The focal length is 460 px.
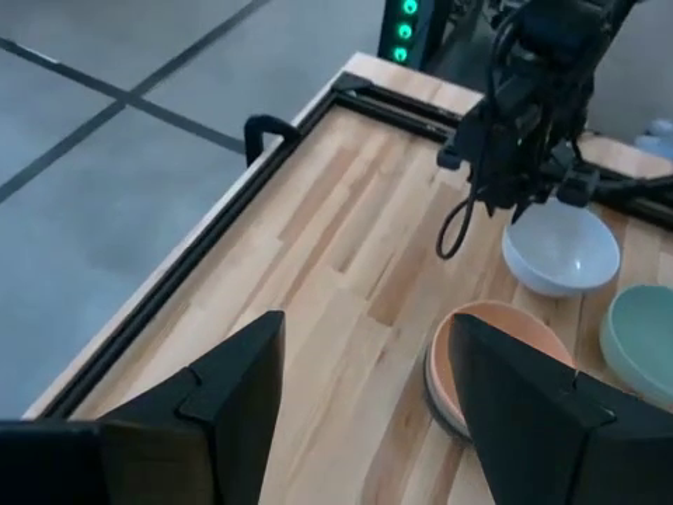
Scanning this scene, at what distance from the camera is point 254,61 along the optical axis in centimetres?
252.4

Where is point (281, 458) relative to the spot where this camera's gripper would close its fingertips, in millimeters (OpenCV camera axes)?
(-70, 204, 382)

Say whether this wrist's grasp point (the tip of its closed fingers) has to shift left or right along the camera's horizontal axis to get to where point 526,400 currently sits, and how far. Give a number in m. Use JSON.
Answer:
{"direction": "right", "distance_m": 0.021}

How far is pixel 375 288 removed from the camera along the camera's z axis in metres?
0.623

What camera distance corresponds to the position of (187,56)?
2510 mm

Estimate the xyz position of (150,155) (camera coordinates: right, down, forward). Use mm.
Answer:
(-861, -450, 2096)

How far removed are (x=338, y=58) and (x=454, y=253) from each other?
224.6 cm

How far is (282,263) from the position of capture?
0.636 m

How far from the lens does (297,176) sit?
73.6 cm

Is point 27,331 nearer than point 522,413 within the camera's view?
No

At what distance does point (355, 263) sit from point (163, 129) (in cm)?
187.3

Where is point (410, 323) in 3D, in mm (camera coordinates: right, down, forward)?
(96, 93, 595)

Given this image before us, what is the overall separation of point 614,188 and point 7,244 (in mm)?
2054

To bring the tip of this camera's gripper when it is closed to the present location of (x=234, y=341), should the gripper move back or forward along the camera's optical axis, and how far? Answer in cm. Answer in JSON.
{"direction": "back", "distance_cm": 2.3}

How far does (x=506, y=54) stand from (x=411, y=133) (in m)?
0.389

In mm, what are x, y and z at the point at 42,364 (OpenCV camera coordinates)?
(-1007, 382, 1533)

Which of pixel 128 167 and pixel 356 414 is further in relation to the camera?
pixel 128 167

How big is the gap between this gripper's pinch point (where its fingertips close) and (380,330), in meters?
0.486

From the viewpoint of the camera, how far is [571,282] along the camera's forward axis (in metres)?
0.627

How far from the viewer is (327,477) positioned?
1.585ft

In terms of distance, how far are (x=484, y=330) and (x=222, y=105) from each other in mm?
2396

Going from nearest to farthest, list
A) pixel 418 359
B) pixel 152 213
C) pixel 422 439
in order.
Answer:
1. pixel 422 439
2. pixel 418 359
3. pixel 152 213

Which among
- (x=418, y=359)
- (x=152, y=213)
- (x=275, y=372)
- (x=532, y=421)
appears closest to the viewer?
(x=532, y=421)

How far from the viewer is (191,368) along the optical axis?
7.5 centimetres

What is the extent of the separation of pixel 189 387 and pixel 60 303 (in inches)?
74.16

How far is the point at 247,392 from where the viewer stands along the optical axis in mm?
72

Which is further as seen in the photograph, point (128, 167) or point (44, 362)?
point (128, 167)
